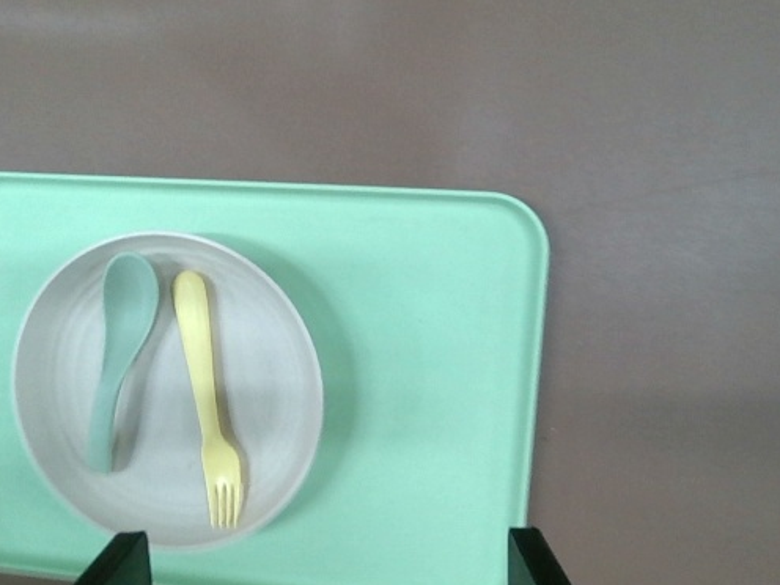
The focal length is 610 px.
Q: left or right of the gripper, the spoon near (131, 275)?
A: Left, judging by the image.
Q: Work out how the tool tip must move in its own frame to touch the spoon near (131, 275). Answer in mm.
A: Go 130 mm left, 61 mm up and 208 mm forward.
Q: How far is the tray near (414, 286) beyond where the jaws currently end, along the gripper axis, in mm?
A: I'd say 208 mm.
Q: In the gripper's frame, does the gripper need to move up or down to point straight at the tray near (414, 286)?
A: To aim directly at the tray near (414, 286), the end effector must shift, in its own frame, up.
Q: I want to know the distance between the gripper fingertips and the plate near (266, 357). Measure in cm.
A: About 22.2 cm.
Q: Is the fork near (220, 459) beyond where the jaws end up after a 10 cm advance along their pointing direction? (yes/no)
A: Yes.
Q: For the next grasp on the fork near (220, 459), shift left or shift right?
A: Easy: left.
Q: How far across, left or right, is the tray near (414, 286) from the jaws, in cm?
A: Something like 3.9 cm right.
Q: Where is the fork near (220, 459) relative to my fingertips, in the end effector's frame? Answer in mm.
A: Using the gripper's own axes, the move from the fingertips to the fork near (220, 459) is 80 mm left, 54 mm down and 211 mm forward.
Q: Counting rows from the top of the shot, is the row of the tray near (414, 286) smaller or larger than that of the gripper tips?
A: The row number is smaller for the tray near (414, 286).
